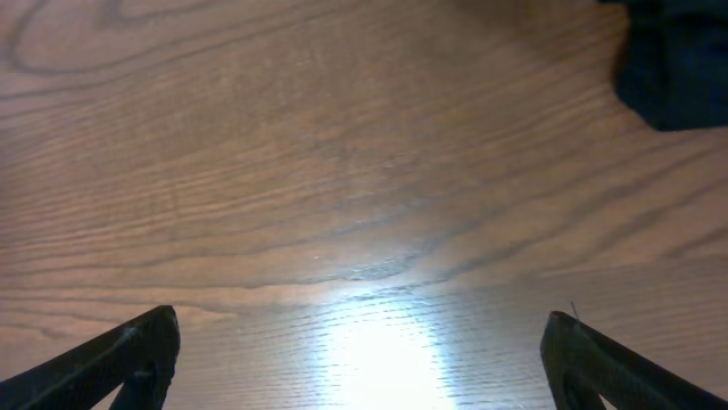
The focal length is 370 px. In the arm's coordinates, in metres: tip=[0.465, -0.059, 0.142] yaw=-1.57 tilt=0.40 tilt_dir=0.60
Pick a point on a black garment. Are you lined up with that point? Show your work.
Black garment: at (673, 72)
Where the gripper would land: (416, 234)
Gap right in the image ~ 0.127 m
Gap up in the image ~ 0.092 m
Image right, in the arm's axes = (cos(yaw), sin(yaw)) = (cos(-1.57), sin(-1.57)) = (0.001, -1.000)
Image up, in the arm's axes = (-sin(yaw), cos(yaw)) = (1.000, 0.001)
Move = gap right * image right + gap up * image up = 0.127 * (0.001, -1.000) + 0.092 * (1.000, 0.001) = (0.092, -0.127) m
New position = tip + move = (0.465, -0.059) + (0.092, -0.127) = (0.557, -0.186) m
Distance to move = sqrt(0.092**2 + (-0.127)**2) = 0.157 m
Lined up (within 0.02 m)? 0.157 >= 0.02, so no
